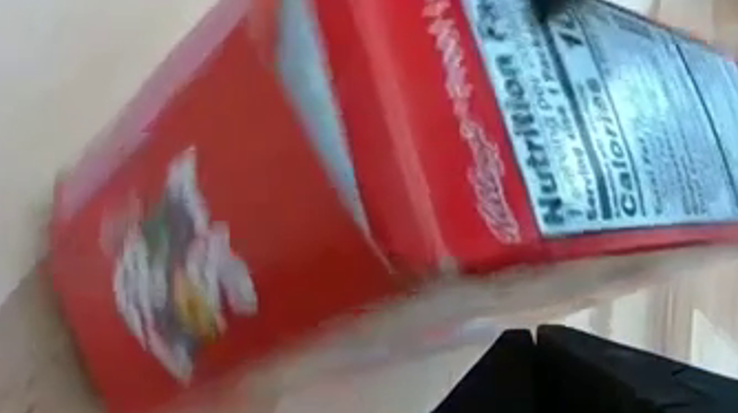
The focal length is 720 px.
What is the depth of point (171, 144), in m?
0.081
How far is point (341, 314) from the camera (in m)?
0.071
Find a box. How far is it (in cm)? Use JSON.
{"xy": [394, 164], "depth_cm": 6.6}
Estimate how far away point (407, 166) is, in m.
0.066
